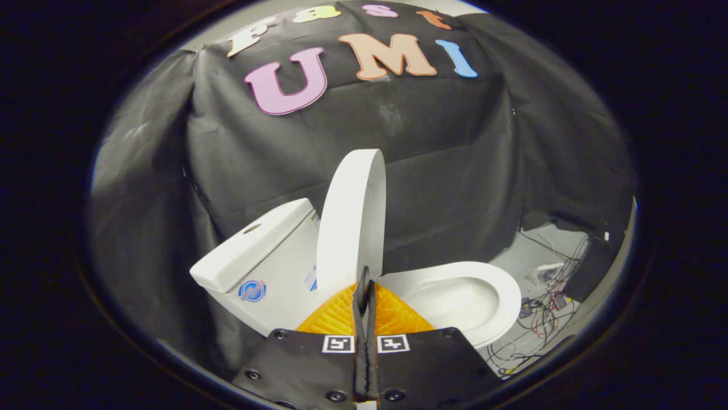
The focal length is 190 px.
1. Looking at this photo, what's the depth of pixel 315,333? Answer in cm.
6.6 cm
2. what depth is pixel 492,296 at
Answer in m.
0.342 m
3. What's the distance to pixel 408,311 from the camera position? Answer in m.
0.094 m
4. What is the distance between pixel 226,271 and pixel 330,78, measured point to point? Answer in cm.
68.9 cm
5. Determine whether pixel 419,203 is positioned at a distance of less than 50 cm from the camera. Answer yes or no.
no
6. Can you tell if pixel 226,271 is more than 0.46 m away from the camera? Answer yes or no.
no
